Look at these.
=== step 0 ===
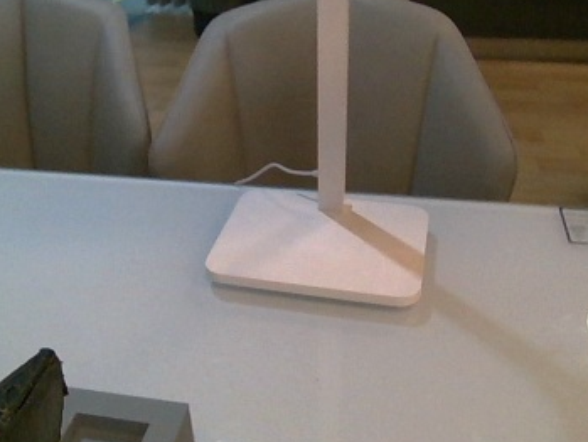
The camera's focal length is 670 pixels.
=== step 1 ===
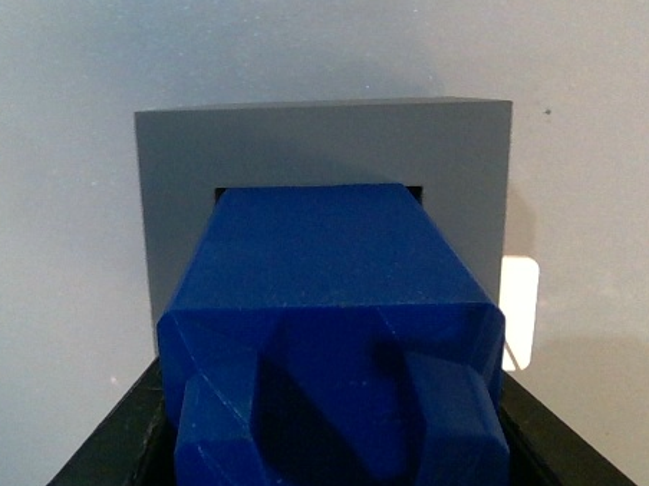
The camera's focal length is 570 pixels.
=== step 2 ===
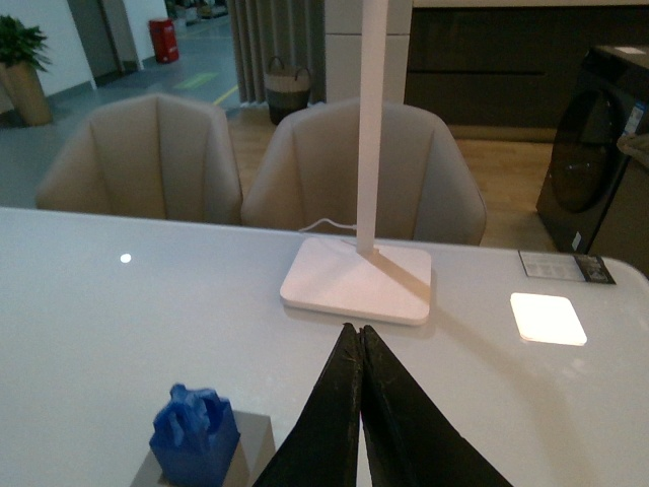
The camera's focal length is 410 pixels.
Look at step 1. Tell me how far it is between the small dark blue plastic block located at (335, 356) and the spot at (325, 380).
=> approx 0.003 m
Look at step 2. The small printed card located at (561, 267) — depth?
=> Roughly 0.654 m.
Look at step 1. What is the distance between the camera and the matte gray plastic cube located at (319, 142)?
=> It's 0.129 m away.
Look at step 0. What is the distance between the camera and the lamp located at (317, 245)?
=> It's about 0.692 m away.
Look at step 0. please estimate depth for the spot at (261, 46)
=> 0.925 m or so.
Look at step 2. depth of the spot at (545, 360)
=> 0.514 m.
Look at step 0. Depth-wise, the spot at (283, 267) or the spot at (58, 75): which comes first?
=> I'd say the spot at (283, 267).
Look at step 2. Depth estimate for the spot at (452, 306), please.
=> The spot at (452, 306) sits about 0.593 m away.
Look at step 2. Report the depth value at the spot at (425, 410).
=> The depth is 0.071 m.
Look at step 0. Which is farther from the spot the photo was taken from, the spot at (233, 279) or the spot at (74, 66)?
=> It would be the spot at (74, 66).
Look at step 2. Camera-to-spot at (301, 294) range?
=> Approximately 0.588 m.
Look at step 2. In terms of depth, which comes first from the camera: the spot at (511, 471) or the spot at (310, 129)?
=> the spot at (511, 471)
